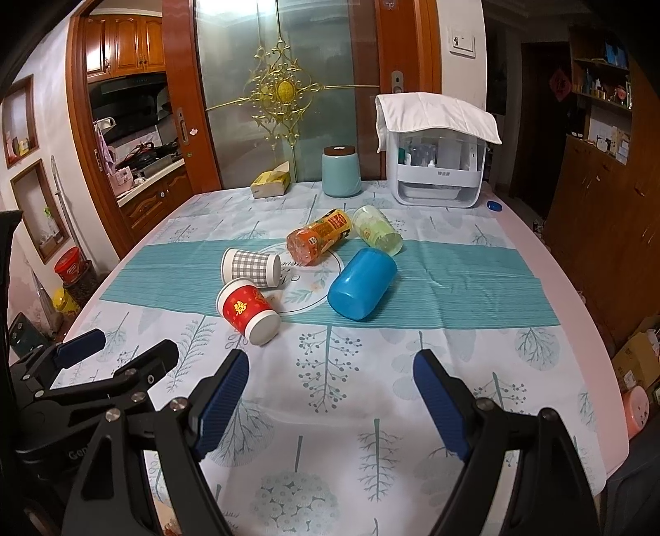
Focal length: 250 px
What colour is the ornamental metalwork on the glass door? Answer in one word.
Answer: Gold
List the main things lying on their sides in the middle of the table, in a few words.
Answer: paper cups, orange bottle, blue cup, pale green cup
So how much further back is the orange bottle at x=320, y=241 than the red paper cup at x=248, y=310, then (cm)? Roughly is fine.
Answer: It's 13 cm deeper.
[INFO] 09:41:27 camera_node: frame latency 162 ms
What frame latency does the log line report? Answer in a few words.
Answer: 162 ms
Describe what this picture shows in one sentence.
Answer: A gripper reaches towards a table in a home, where several cups and a bottle lie on a leaf-patterned tablecloth.
